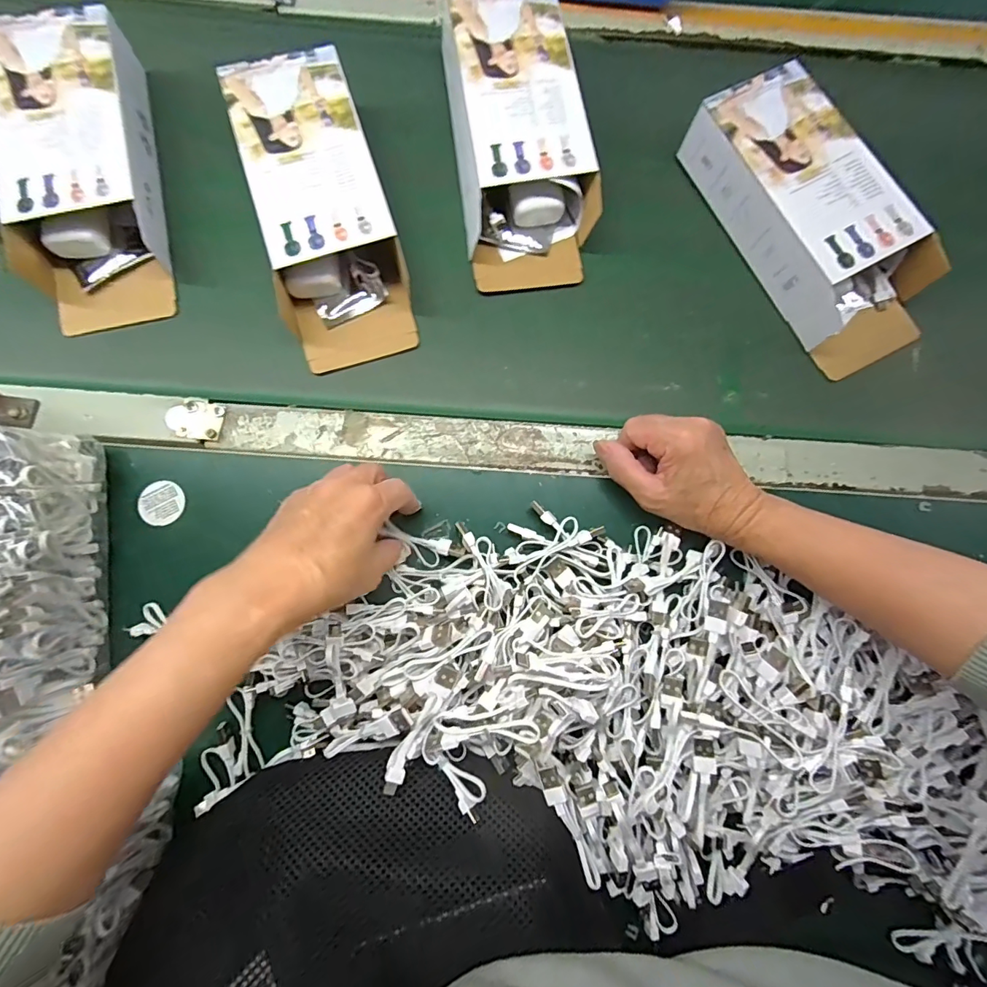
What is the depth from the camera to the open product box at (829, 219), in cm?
40.7
